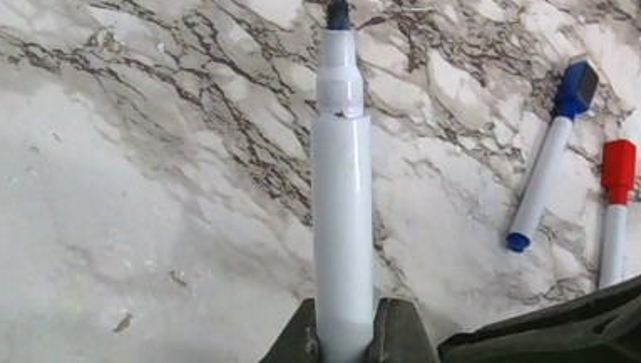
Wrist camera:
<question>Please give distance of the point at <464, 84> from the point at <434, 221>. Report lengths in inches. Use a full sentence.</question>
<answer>distance from the point at <464, 84> to the point at <434, 221> is roughly 2.4in</answer>
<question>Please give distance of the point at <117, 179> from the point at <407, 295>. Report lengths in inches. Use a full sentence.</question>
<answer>distance from the point at <117, 179> to the point at <407, 295> is roughly 4.4in</answer>
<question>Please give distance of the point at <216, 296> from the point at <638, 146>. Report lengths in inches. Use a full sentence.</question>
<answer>distance from the point at <216, 296> to the point at <638, 146> is roughly 10.4in</answer>
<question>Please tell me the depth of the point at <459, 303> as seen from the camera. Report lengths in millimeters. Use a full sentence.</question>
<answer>The point at <459, 303> sits 277mm from the camera.</answer>
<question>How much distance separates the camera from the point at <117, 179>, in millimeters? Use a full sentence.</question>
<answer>The point at <117, 179> lies at roughly 205mm from the camera.</answer>
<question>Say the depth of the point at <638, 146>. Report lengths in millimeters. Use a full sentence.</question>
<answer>Along the camera's viewing axis, the point at <638, 146> is 377mm out.</answer>
